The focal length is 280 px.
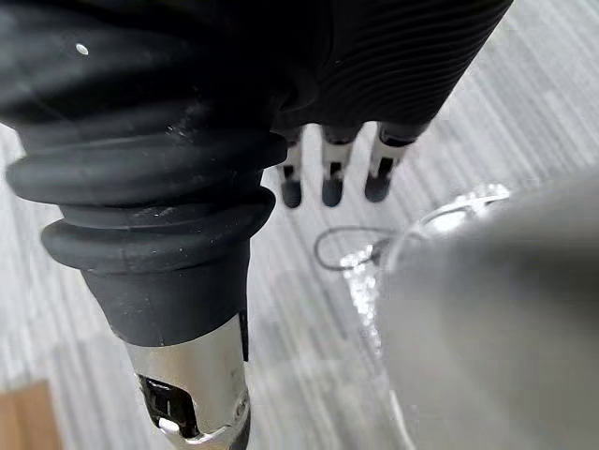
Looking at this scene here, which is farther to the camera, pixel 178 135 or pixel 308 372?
pixel 308 372

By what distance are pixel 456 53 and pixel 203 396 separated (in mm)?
130

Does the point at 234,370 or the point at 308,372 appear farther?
the point at 308,372

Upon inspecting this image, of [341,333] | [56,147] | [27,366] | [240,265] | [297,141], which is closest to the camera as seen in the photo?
[56,147]

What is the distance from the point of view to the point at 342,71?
81 millimetres

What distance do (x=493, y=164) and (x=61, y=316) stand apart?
3.704ft

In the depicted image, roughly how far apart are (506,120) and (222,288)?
77.0 centimetres

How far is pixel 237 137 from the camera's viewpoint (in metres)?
0.062

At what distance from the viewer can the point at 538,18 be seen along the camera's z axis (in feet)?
2.143

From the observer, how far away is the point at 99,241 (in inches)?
2.42

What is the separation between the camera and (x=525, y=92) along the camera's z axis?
61.3 cm

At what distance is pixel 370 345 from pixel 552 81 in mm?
697

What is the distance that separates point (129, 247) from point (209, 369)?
42 millimetres

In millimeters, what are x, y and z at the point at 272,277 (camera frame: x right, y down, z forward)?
(-43, 87, 616)

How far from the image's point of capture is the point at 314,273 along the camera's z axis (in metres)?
0.597

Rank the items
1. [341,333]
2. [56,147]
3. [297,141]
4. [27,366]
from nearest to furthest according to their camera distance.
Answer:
[56,147] → [297,141] → [341,333] → [27,366]

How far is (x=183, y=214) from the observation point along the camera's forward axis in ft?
0.204

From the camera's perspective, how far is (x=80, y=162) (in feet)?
0.176

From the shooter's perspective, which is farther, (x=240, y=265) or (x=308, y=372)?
(x=308, y=372)

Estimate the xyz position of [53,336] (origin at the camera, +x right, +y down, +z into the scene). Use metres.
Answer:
(-0.651, 0.270, 0.767)

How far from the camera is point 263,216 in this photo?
7.6 cm

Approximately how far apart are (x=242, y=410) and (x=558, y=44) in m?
0.966

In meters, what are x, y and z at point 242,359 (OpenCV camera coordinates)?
(-0.016, 0.040, 0.092)
